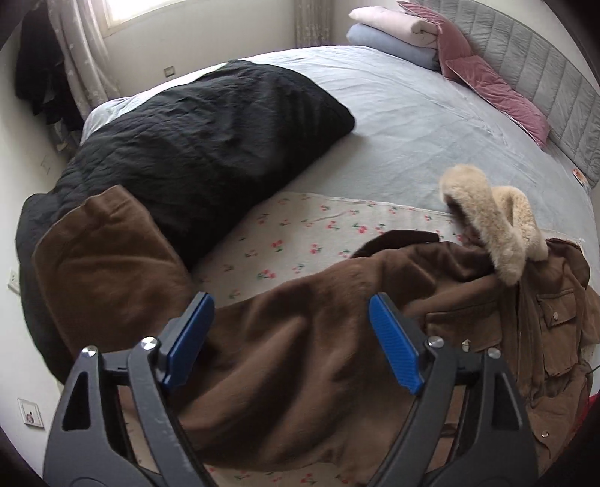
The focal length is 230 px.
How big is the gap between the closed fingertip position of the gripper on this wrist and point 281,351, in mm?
49

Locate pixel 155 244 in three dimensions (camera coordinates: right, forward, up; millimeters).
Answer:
(-119, 179, -6)

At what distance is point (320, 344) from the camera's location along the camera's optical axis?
156mm

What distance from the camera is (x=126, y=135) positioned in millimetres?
225

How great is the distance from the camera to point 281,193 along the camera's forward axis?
310 mm

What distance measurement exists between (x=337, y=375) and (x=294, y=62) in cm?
88.1

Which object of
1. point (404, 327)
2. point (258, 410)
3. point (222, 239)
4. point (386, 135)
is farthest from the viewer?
point (386, 135)

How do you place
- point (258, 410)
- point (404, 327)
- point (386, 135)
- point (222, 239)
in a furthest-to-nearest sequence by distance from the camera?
point (386, 135), point (222, 239), point (258, 410), point (404, 327)

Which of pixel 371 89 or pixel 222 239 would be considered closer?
pixel 222 239

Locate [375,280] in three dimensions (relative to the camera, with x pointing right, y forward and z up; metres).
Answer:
(0.066, 0.169, -0.033)

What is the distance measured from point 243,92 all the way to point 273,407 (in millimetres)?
397

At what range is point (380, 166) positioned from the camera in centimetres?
34.2

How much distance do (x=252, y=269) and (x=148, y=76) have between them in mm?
1842

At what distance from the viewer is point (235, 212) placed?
10.42 inches

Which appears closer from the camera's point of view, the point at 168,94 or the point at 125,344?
the point at 125,344

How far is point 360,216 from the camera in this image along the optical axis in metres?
0.288

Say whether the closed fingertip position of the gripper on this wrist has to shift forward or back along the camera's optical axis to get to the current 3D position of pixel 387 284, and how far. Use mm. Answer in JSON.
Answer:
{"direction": "forward", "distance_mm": 44}

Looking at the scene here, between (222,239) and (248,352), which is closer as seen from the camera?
(248,352)

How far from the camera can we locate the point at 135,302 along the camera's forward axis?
5.69 inches

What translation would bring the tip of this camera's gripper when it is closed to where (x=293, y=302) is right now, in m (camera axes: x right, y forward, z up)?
(0.002, 0.038, -0.014)

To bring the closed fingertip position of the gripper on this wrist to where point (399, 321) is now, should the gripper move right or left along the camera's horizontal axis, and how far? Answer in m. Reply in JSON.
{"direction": "right", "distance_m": 0.046}

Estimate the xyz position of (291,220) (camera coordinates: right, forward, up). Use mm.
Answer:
(1, 285, 20)

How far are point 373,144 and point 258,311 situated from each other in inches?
13.84

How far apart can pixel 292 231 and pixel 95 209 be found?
0.706 ft

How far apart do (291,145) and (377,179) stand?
0.448 ft

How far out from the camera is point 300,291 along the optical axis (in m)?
0.170

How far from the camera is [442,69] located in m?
0.732
